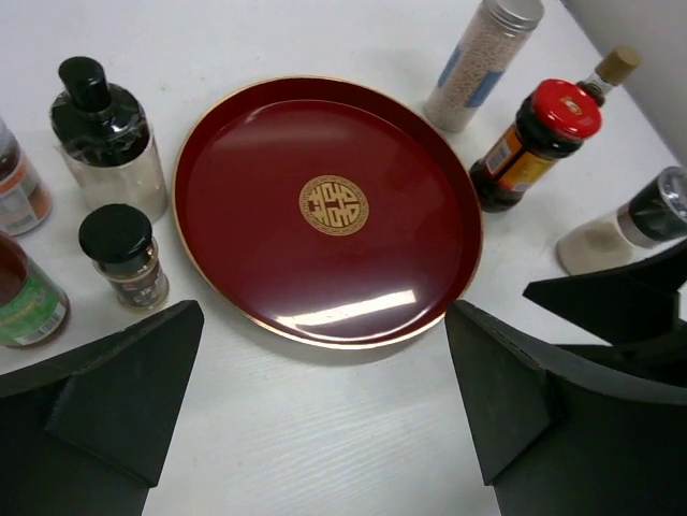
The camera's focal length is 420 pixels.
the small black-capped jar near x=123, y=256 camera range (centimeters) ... 24.6
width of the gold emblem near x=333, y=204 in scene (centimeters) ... 7.1
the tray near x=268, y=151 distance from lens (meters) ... 0.430
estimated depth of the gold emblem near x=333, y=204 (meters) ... 0.420
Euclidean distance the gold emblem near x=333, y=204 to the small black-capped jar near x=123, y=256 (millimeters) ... 219
